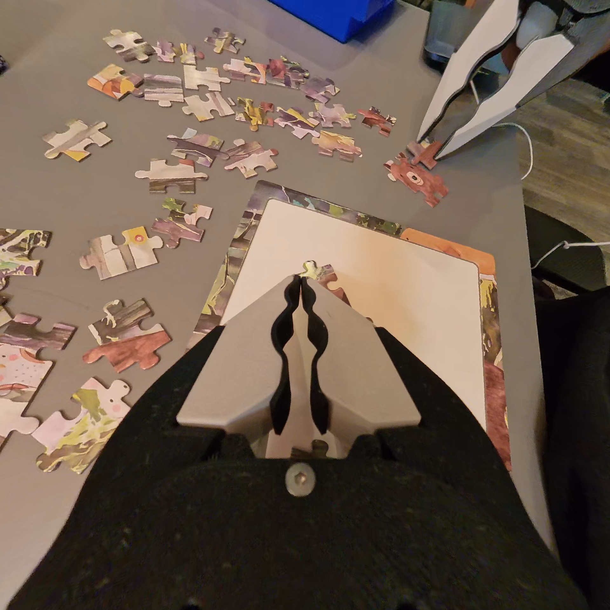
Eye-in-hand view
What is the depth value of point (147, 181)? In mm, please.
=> It's 191 mm away.
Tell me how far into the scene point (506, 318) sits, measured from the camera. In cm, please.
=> About 20.7 cm.
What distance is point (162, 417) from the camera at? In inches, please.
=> The camera is 2.6 in from point (162, 417).
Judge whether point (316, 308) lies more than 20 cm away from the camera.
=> Nope
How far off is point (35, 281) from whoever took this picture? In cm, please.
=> That's 15.3 cm.
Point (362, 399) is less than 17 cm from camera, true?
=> Yep
